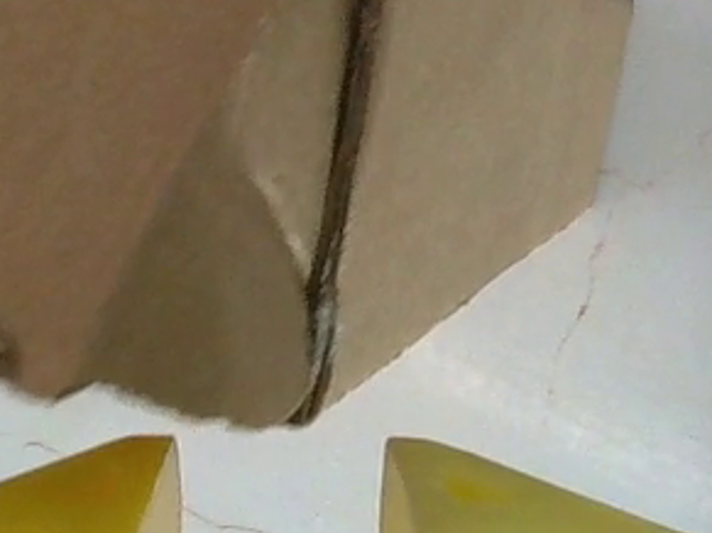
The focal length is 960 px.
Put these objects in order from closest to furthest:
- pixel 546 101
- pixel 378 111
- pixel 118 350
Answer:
pixel 118 350 → pixel 378 111 → pixel 546 101

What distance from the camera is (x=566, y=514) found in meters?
0.080

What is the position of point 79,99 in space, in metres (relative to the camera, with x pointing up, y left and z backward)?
(0.015, 0.026, -0.087)

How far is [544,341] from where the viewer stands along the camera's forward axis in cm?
25.0

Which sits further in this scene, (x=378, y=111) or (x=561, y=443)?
(x=561, y=443)

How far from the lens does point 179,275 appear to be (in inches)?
3.07

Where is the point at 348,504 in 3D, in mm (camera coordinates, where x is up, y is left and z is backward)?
(-67, 3, -287)

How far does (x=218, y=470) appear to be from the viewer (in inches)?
11.95

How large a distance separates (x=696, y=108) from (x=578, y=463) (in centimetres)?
9.3

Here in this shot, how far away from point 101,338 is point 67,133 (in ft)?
0.071

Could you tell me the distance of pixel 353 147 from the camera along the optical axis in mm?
96

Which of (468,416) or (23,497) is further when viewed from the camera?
(468,416)

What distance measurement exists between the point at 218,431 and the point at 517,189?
0.164m

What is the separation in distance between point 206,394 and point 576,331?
172 mm

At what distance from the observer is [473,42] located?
12.0 cm

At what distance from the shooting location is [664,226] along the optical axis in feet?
0.757

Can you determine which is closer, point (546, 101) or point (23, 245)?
point (23, 245)

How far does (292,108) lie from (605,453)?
190 millimetres

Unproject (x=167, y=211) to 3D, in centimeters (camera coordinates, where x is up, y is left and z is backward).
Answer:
(0.4, 1.5, -7.7)

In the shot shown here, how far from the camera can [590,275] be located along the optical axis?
24.1cm

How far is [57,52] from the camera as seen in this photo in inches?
3.57

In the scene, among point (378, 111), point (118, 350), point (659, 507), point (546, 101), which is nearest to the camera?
point (118, 350)
